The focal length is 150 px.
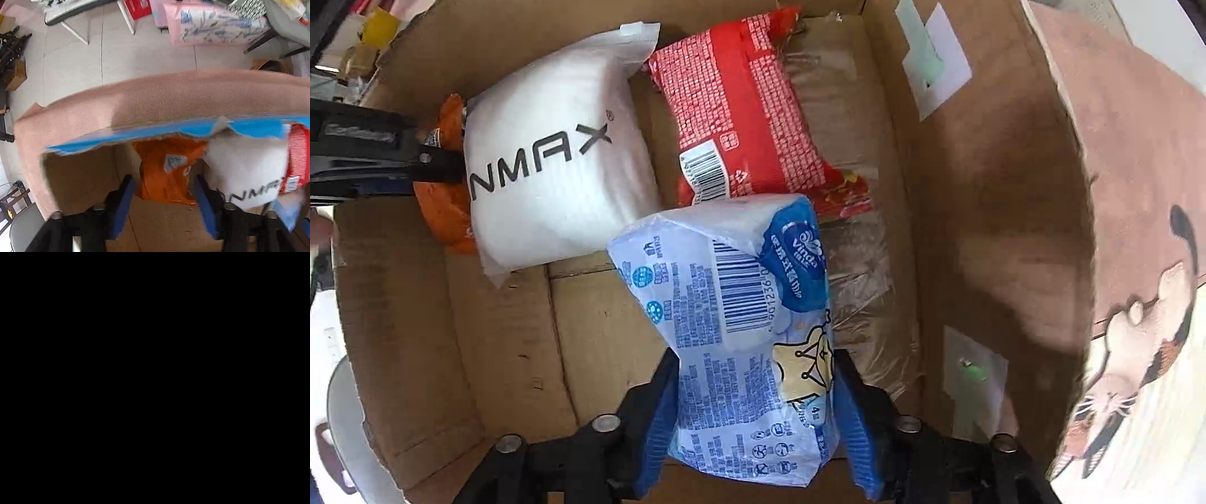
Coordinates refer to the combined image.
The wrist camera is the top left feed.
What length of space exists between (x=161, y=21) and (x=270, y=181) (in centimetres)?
85.0

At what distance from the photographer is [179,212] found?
0.603 feet

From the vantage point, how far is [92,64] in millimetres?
906

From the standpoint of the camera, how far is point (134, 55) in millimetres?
867

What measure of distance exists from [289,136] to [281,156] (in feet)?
0.132

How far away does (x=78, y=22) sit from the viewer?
2.878 feet

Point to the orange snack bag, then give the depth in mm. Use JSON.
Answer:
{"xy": [167, 167], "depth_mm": 121}

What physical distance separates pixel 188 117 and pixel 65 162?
13.6cm

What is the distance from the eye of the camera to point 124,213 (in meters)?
0.083

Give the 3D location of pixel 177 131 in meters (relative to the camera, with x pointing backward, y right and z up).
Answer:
(-0.061, 0.009, -0.002)

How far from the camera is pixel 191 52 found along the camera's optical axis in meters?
0.824

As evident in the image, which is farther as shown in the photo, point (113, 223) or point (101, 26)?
point (101, 26)

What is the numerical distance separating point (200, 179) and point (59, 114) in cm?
20.9

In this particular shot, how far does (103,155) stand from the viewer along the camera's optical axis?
156 mm

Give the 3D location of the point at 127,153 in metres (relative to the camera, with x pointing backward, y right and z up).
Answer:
(-0.178, -0.033, -0.032)

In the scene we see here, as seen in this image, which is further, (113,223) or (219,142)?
(219,142)

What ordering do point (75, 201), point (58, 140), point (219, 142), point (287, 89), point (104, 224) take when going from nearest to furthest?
point (104, 224) → point (75, 201) → point (219, 142) → point (287, 89) → point (58, 140)

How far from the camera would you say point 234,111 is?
16.5 centimetres
